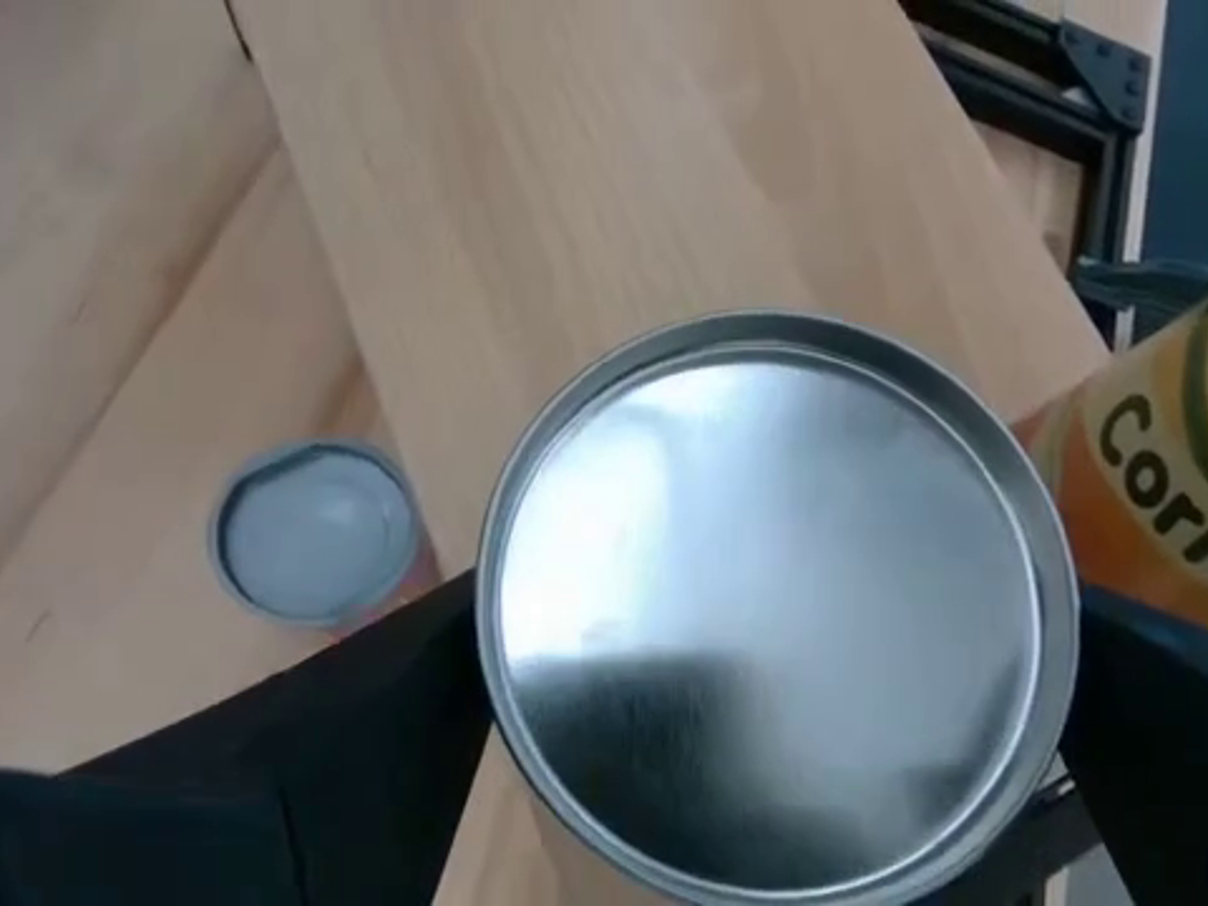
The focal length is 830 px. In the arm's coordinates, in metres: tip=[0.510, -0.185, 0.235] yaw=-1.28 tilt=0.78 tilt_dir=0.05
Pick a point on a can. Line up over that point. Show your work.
Can: pixel (778, 582)
Where the gripper would land: (773, 598)
Offset right in the image ≈ -0.004 m
Offset up in the image ≈ -0.002 m
Image right, in the arm's axes = (cos(yaw), sin(yaw)) = (cos(-1.28), sin(-1.28)) = (0.287, -0.958)
Image up, in the arm's axes = (-sin(yaw), cos(yaw)) = (0.958, 0.287)
Move = offset right · image right + offset up · image up = -0.004 · (0.287, -0.958) + (-0.002) · (0.958, 0.287) = (-0.003, 0.003) m
Target = tip + move = (0.510, -0.185) + (-0.003, 0.003) = (0.507, -0.182) m
Length of the move = √((-0.003)² + 0.003²) = 0.004 m
Lined up already (within 0.02 m)? 0.004 < 0.02, so yes
